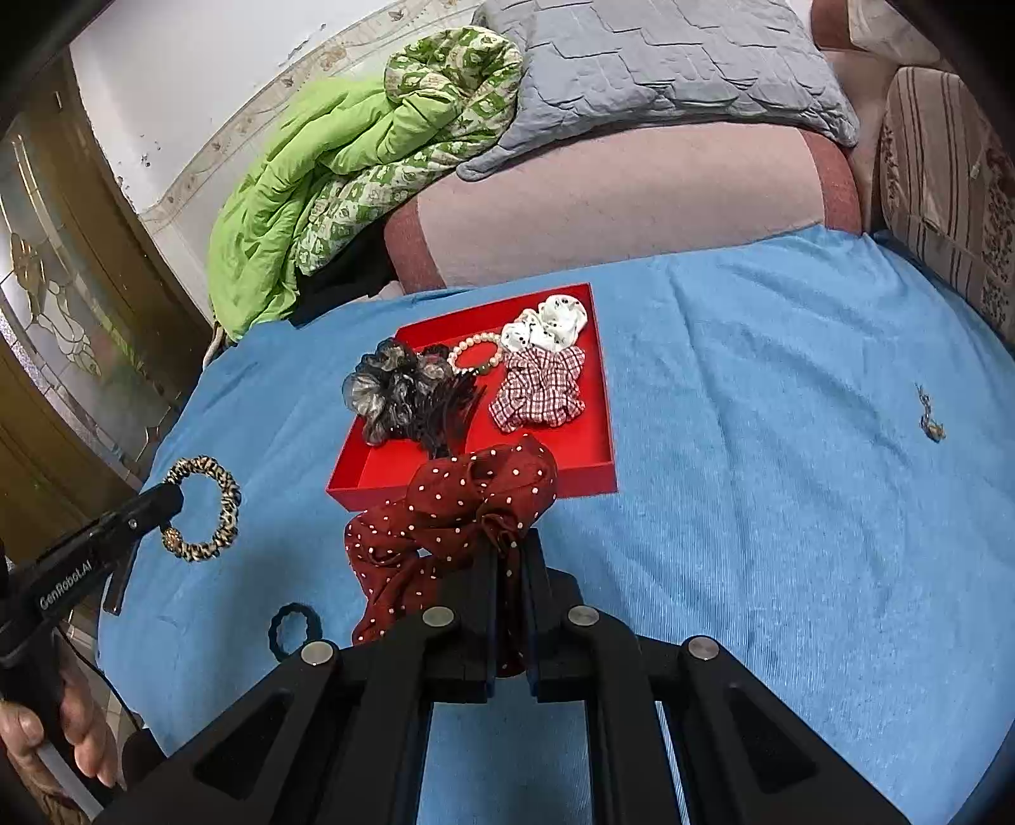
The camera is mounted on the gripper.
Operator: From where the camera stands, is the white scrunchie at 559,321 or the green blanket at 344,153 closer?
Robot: the white scrunchie
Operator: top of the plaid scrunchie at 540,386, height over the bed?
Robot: about 3.3 cm
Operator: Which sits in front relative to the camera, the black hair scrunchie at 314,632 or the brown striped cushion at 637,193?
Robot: the black hair scrunchie
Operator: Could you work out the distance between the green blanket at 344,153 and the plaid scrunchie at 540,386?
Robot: about 55.0 cm
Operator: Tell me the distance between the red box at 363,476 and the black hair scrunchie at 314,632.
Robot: about 15.2 cm
